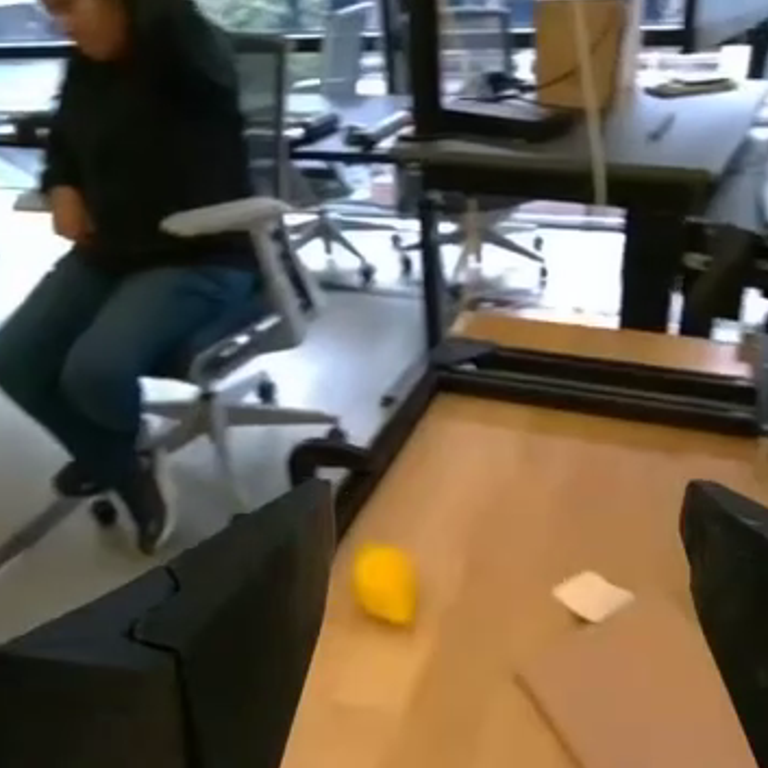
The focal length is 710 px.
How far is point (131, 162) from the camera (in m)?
1.321
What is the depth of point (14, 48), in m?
3.791
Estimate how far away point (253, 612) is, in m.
0.072
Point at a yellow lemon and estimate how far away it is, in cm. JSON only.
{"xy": [386, 577], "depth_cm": 47.4}
